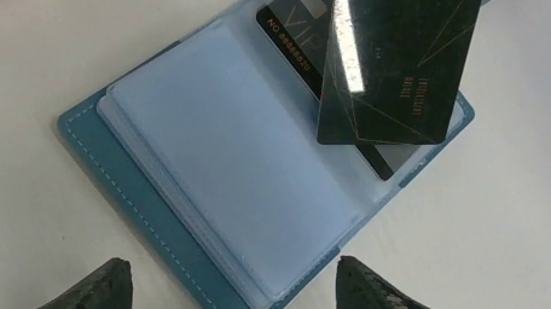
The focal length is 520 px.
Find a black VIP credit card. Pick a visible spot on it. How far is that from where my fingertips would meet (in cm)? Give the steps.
Where the fingertips would meet: at (232, 271), depth ≈ 14.9 cm
Black VIP credit card: at (402, 11), depth ≈ 18.2 cm
Ahead = object depth - fingertip depth = 18.2 - 14.9 = 3.3 cm
Right of the fingertips ≈ 5.9 cm
Down from the fingertips ≈ -8.7 cm
Distance = √(ahead² + right² + down²) = √(3.3² + 5.9² + (-8.7)²) = 11.0 cm
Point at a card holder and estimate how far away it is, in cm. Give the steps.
Position in the image: (247, 200)
Edges: (193, 34), (356, 231)
Size in the image = √((356 - 193)² + (231 - 34)²) = 256 px
Real size ≈ 9.9 cm
Depth = focal length × real size / size in the image = 520 × 9.9 / 256 = 20.1 cm
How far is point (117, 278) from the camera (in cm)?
12.9
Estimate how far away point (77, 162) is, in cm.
18.2
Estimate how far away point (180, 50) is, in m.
0.19
